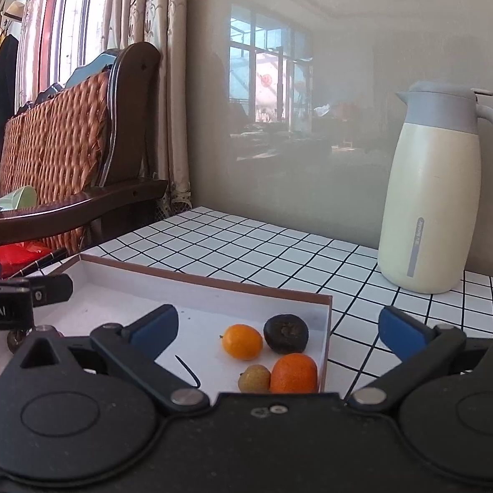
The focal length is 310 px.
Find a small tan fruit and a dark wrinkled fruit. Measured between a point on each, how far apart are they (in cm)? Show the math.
Small tan fruit: at (255, 380), depth ≈ 22.7 cm
Dark wrinkled fruit: at (286, 334), depth ≈ 28.3 cm
Gap in the image plane ≈ 3.4 cm
Depth gap = 28.3 - 22.7 = 5.6 cm
Total distance = √(gap in the image plane² + depth gap²) = √(3.4² + 5.6²) = 6.6 cm
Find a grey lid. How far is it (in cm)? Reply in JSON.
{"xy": [439, 106], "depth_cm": 31.1}
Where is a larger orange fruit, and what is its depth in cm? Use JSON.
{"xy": [293, 373], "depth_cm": 21.6}
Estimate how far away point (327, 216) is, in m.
0.585
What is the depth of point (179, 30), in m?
0.585
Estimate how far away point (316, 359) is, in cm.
27.0
